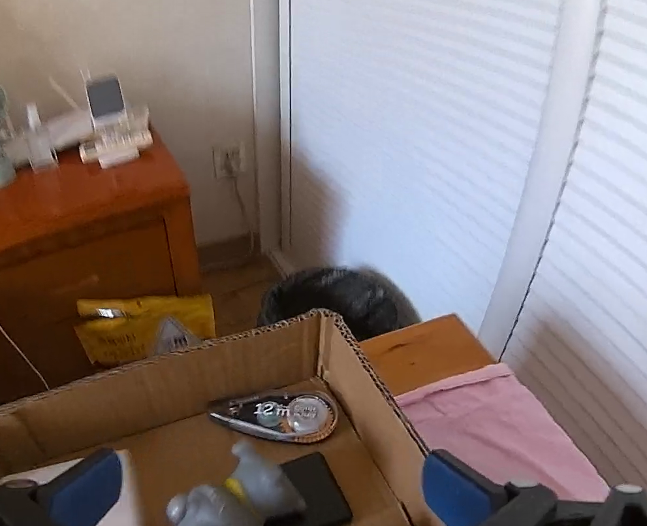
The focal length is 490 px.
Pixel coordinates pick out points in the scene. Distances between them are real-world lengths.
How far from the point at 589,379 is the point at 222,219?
1.018 m

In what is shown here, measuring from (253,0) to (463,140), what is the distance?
64.7cm

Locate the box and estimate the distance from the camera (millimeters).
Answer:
[173,376], 281 millimeters

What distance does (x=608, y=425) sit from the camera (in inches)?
18.77

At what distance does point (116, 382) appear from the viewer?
26.2 cm

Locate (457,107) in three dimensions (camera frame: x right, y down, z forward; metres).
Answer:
(0.190, -0.221, 0.643)

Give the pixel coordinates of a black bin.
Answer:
(336, 298)

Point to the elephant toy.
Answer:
(226,520)

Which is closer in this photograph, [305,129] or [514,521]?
[514,521]

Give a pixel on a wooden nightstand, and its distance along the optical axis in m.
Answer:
[62, 240], 0.682 m

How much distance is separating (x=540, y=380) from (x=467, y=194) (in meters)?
0.276

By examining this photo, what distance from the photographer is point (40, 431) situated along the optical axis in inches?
9.76

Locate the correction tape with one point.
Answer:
[278, 415]

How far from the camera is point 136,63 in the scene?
37.64 inches

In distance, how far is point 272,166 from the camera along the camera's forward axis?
4.105 feet

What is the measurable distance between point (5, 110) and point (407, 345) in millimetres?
792

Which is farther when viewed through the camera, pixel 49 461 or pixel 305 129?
pixel 305 129

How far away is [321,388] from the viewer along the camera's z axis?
0.335 metres

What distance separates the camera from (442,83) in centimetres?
65.6

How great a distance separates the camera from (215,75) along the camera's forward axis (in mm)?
1068

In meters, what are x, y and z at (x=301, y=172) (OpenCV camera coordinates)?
(-0.049, -0.220, 1.170)

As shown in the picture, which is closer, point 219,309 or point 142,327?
point 142,327
